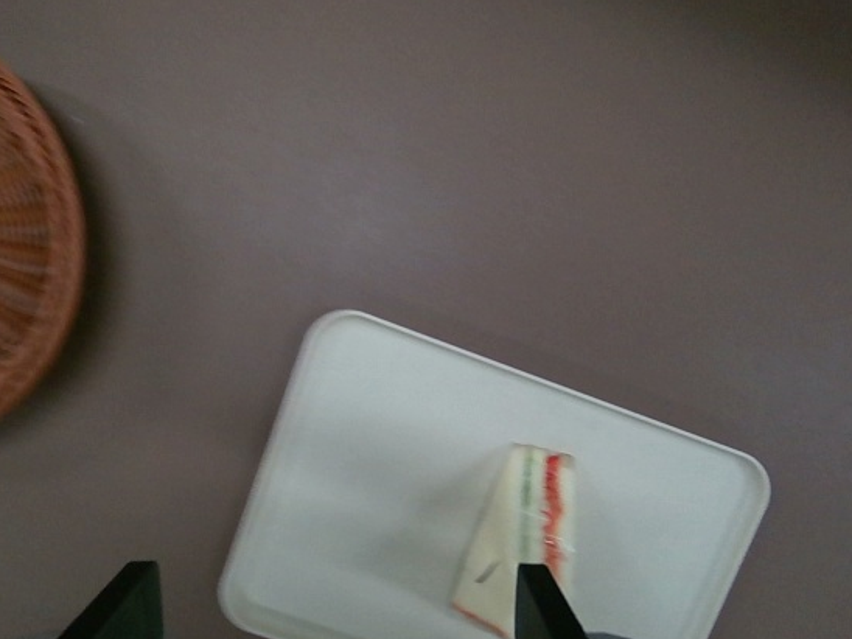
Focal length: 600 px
Projected onto the approach axis, the distance from the fingertips to the cream tray at (367, 495) comes to 29.8 cm.
The lateral correction needed for the sandwich at (516, 534) is to the right.
Along the gripper's pointing direction, the sandwich at (516, 534) lies ahead of the fingertips by 26.2 cm.
